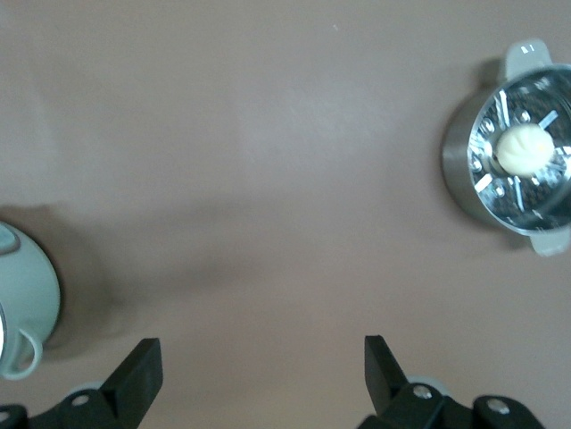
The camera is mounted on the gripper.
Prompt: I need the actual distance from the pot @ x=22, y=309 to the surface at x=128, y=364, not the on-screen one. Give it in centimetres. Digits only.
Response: 44.2

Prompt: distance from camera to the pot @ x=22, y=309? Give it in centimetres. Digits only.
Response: 45.1

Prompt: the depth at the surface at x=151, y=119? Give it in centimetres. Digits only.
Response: 51.8

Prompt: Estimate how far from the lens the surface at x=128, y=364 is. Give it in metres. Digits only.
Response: 0.125

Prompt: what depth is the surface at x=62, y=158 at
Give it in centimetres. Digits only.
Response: 52.0

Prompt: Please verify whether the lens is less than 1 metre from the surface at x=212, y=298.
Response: yes

